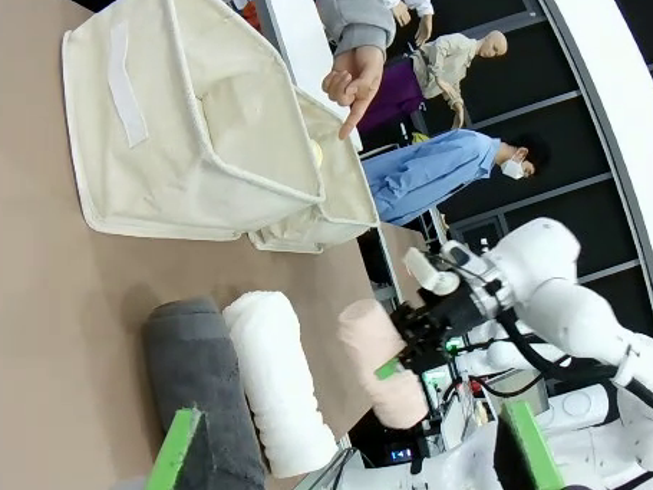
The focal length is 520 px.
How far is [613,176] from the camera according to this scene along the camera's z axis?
13.403 feet

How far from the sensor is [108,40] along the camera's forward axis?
16.80 inches

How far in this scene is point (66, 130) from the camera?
43.0 centimetres

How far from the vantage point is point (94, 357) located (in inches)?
15.02

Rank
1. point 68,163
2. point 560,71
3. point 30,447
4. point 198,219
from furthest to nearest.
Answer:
point 560,71
point 198,219
point 68,163
point 30,447

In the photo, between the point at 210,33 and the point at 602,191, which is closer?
the point at 210,33

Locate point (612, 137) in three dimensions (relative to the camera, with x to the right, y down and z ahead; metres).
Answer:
(2.426, -0.951, 3.930)

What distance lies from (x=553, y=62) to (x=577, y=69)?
24.5 cm

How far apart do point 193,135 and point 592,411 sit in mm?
4212

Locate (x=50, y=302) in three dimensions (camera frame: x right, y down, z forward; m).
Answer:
(-0.210, 0.041, 0.356)

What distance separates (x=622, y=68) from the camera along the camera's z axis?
384.2 cm

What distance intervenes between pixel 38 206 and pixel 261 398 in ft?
1.004

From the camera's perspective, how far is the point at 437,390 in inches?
81.29

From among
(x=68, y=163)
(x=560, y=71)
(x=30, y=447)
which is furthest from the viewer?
(x=560, y=71)

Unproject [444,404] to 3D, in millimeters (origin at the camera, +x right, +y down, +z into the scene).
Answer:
(504, 682, 2122)

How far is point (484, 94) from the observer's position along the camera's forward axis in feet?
14.679

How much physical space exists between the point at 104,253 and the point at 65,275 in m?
0.055

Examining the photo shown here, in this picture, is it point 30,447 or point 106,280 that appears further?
point 106,280

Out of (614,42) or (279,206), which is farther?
(614,42)

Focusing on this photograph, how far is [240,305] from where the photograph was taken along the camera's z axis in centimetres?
56.4

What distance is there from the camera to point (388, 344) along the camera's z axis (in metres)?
0.718

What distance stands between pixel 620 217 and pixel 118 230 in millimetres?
4585

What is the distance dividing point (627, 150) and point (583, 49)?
964 mm
